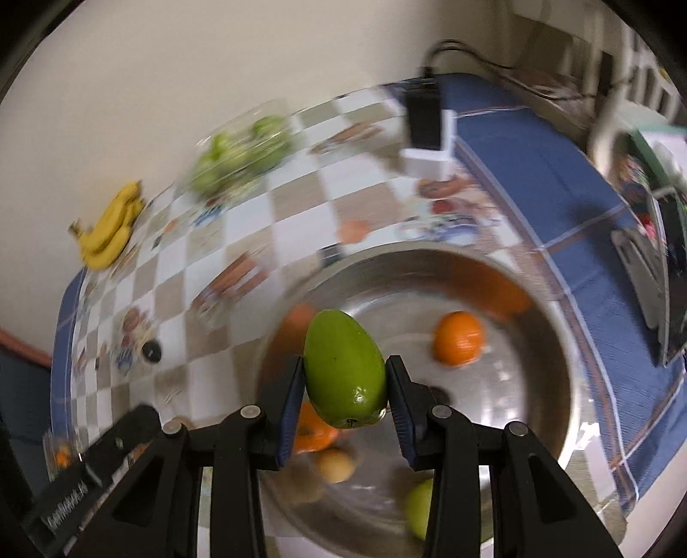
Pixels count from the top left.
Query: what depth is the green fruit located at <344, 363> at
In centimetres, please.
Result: 10.5 centimetres.
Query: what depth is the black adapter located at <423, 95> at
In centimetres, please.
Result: 17.0 centimetres.
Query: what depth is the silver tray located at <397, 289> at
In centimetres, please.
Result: 20.2 centimetres.
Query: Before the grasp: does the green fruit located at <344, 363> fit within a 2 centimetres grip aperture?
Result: No.
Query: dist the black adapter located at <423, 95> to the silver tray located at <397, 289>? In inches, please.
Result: 6.7 inches.
